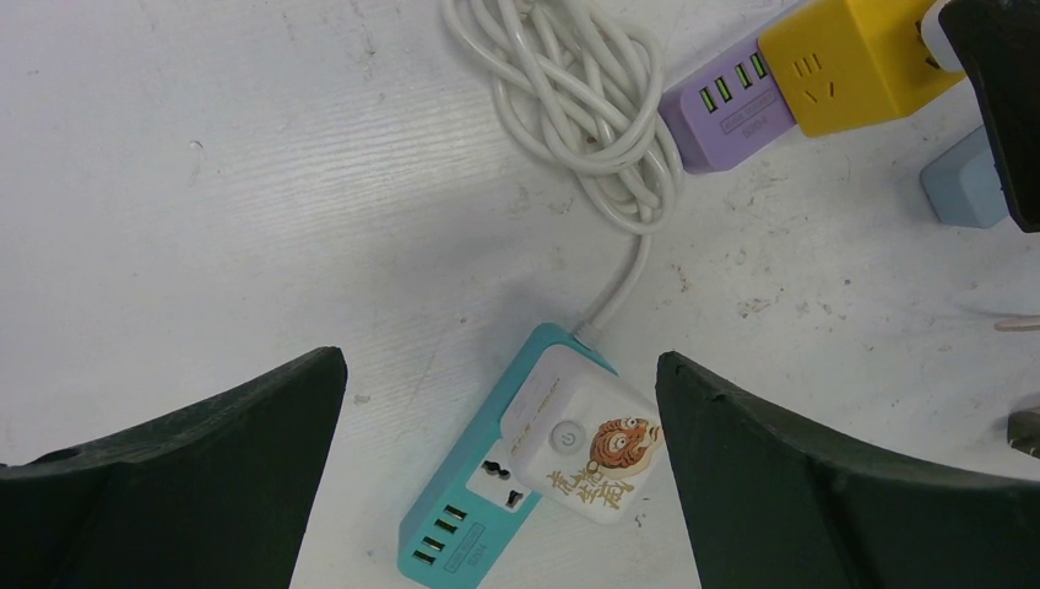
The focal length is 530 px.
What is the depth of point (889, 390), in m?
0.351
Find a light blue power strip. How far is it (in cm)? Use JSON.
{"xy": [456, 533], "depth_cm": 28.9}
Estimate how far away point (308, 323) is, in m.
0.285
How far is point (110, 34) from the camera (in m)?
0.245
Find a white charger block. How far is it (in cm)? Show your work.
Pixel: (583, 435)
Opposite edges: (548, 496), (621, 379)
Size in the image = sqrt((621 - 548)^2 + (496 - 379)^2) = 138 px
Actual size: about 5.8 cm
Distance = focal length * actual size / size in the image = 530 * 5.8 / 138 = 22.3 cm
